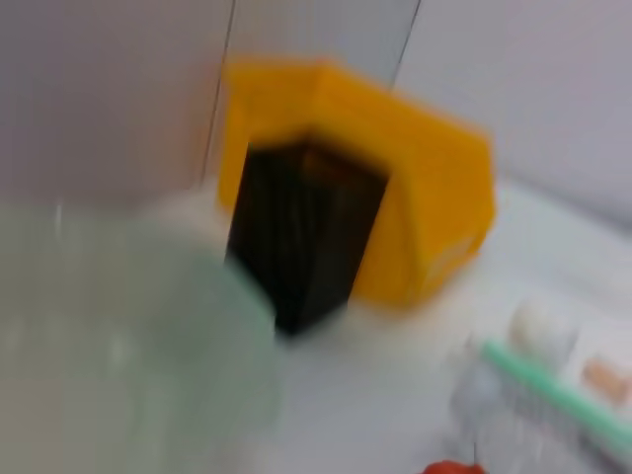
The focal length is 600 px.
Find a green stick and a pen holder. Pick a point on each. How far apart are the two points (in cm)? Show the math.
Green stick: pixel (563, 396), depth ≈ 41.7 cm
Pen holder: pixel (301, 238), depth ≈ 38.0 cm
Gap across the image ≈ 20.9 cm
Depth gap = 41.7 − 38.0 = 3.7 cm
Distance = √(gap across the image² + depth gap²) = √(20.9² + 3.7²) = 21.2 cm
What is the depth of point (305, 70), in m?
0.563
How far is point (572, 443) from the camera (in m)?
0.383
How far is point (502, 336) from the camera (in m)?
0.479
